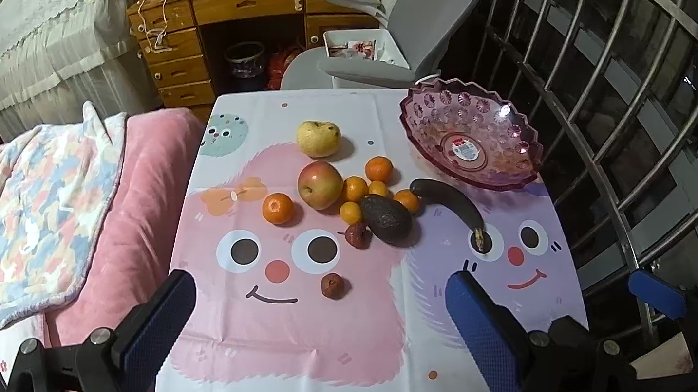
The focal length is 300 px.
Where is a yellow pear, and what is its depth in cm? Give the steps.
Pixel: (317, 137)
Edge pixels: (296, 139), (340, 139)
Size in the image = 340 − 296 = 44 px
Actual size ≈ 7.3 cm
Depth = focal length × actual size / size in the image = 300 × 7.3 / 44 = 49.8 cm
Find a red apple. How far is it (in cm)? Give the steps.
Pixel: (320, 183)
Edge pixels: (303, 168), (336, 201)
Size in the image = √((336 − 303)² + (201 − 168)²) = 47 px
Actual size ≈ 6.8 cm
Depth = focal length × actual size / size in the image = 300 × 6.8 / 47 = 43.4 cm
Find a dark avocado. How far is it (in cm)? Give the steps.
Pixel: (386, 220)
Edge pixels: (365, 196), (406, 238)
Size in the image = √((406 − 365)² + (238 − 196)²) = 59 px
Actual size ≈ 8.2 cm
Depth = focal length × actual size / size in the image = 300 × 8.2 / 59 = 41.7 cm
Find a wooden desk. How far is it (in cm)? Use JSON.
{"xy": [232, 4], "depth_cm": 109.5}
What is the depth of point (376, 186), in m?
0.451
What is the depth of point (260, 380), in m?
0.320
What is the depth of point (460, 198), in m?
0.434
